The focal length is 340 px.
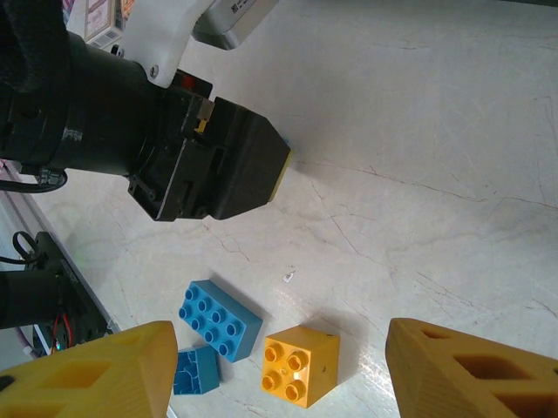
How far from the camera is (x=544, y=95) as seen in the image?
0.170 metres

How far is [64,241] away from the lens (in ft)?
1.437

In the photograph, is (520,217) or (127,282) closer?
(520,217)

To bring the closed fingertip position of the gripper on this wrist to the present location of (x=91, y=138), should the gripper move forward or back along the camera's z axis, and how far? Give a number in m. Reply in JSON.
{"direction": "forward", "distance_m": 0.050}

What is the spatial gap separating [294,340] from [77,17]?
537 mm

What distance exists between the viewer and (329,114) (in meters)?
0.238

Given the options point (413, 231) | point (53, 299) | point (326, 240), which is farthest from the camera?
point (53, 299)

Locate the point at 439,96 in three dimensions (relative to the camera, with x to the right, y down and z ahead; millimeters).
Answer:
(96, -66, 198)

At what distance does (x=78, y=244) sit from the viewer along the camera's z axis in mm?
417

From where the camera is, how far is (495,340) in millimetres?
171

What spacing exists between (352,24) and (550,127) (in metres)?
0.138

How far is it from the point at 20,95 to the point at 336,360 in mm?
209

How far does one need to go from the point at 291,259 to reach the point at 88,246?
282 mm

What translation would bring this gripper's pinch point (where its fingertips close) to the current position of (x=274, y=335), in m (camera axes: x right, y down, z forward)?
(-0.002, 0.041, 0.114)

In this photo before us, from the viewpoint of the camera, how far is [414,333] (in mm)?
79

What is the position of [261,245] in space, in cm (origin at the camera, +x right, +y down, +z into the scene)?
(-1.0, 2.6, 25.9)

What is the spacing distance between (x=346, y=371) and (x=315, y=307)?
1.68 inches

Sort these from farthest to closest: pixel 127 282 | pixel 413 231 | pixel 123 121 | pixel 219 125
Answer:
pixel 127 282 → pixel 413 231 → pixel 219 125 → pixel 123 121

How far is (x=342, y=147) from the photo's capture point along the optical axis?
230 mm

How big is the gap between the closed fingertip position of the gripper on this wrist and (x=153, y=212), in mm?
98

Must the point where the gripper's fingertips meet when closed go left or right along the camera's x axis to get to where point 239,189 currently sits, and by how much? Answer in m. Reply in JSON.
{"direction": "left", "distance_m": 0.020}

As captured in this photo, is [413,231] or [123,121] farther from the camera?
[413,231]

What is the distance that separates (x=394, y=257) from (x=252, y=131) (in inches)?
4.37

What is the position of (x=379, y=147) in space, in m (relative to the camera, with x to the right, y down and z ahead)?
(0.066, -0.039, 0.215)

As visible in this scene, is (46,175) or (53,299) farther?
(53,299)

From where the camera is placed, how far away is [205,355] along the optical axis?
261 mm

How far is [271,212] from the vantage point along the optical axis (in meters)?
0.257
